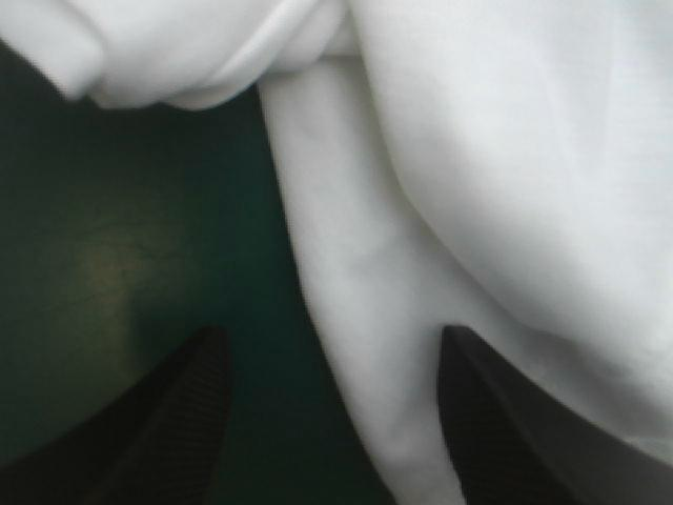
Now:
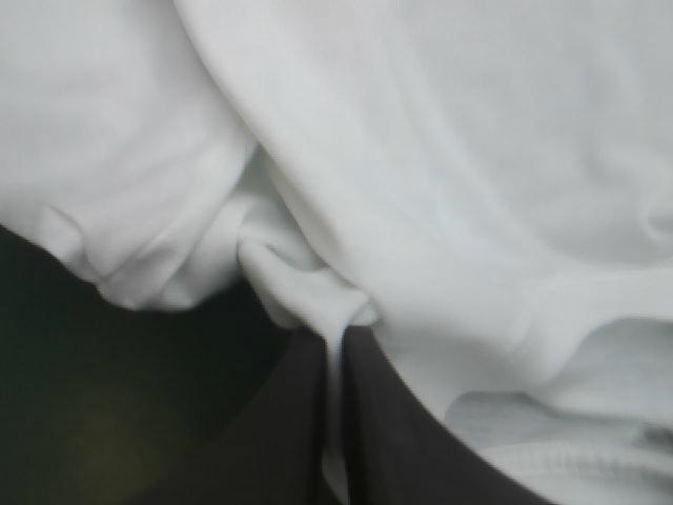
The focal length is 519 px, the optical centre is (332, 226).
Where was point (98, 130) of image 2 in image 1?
out of view
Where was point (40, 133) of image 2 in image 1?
out of view
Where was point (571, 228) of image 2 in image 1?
out of view
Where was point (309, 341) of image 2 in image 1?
on the gripper
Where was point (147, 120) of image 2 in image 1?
out of view
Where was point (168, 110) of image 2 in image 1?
out of view
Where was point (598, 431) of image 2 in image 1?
out of view
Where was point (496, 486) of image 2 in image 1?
on the gripper
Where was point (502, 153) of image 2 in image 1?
out of view
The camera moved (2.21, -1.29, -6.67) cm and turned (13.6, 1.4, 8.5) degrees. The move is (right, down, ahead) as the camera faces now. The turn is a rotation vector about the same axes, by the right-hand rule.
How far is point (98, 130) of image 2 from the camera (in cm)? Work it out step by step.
In image 1: out of view, so can't triangulate
Depth: about 12.1 cm
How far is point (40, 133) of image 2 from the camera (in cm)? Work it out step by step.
In image 1: out of view, so can't triangulate
Depth: about 12.0 cm
